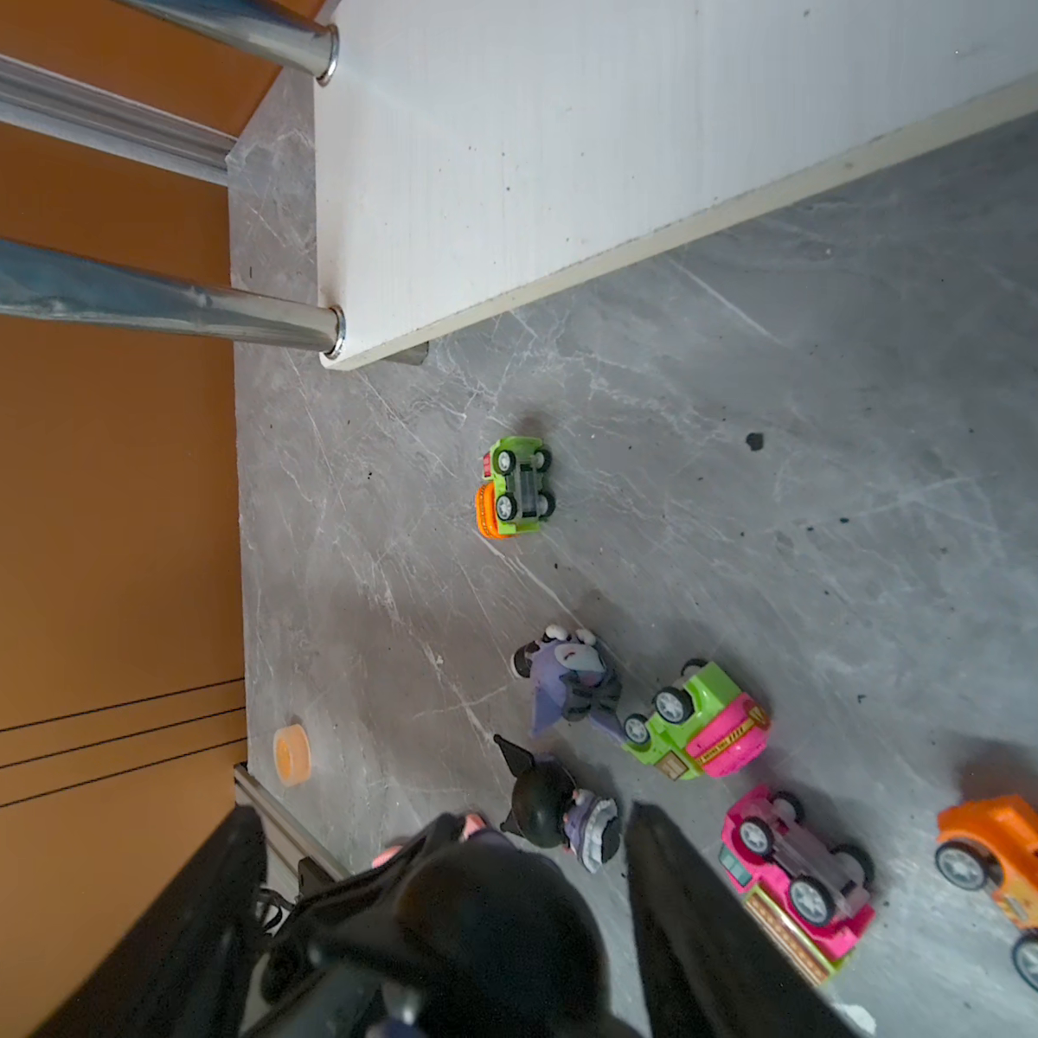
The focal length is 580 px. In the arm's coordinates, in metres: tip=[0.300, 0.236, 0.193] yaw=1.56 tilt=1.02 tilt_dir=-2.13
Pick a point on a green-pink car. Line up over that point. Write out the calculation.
Green-pink car: pixel (700, 719)
Where the gripper would land: (854, 652)
Offset right in the image ≈ -0.042 m
Offset up in the image ≈ -0.028 m
Image right, in the arm's axes = (cos(yaw), sin(yaw)) = (cos(1.56), sin(1.56)) = (0.011, 1.000)
Image up, in the arm's axes = (-sin(yaw), cos(yaw)) = (-1.000, 0.011)
Move = offset right × image right + offset up × image up = -0.042 × (0.011, 1.000) + (-0.028) × (-1.000, 0.011) = (0.028, -0.042) m
Target = tip + move = (0.300, 0.236) + (0.028, -0.042) = (0.328, 0.194) m
Distance to move = √(0.028² + (-0.042)²) = 0.050 m
Lined up to begin with (within 0.02 m)? 0.050 ≥ 0.02, so no
